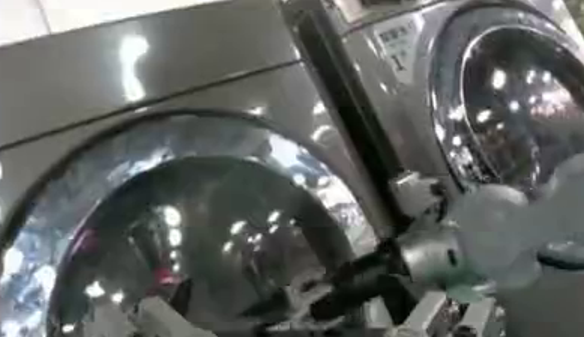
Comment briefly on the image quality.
Blurry and low-resolution, with bright reflections
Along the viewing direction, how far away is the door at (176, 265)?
0.670 m
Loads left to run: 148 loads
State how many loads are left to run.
148 loads
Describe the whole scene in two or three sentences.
Two grey front-loading machines that look like washers or dryers stand side by side, each with a round, glossy door ringed in shiny chrome. Bright lights reflect in the doors and panels, and a label is stuck near the top of the machine on the right. In the foreground are metallic and black gripper parts, along with a pale, translucent robot arm-like piece reaching in from the right.
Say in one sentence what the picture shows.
A tilted close-up shows two grey machines with round, shiny doors, like washers or dryers, with robotic gripper parts in front of them.
